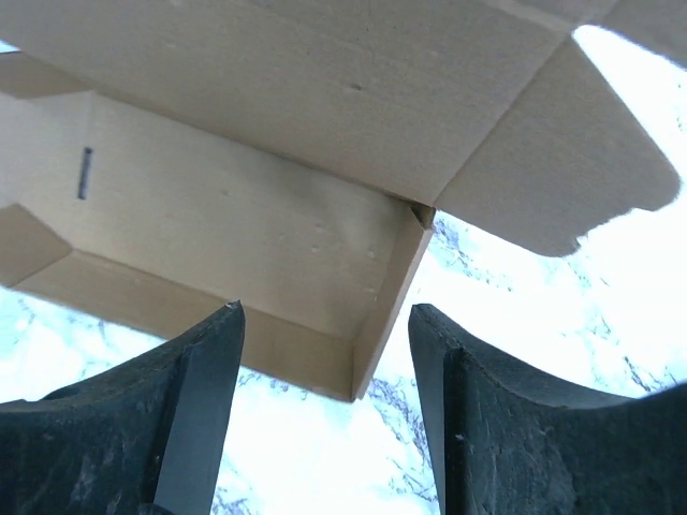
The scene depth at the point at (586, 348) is 0.273 m.
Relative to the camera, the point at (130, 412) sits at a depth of 0.069 m.
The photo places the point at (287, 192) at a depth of 0.220 m.
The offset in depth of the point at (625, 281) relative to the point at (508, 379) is 0.194 m.
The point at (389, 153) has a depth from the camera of 0.152 m.
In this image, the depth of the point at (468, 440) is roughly 0.085 m.
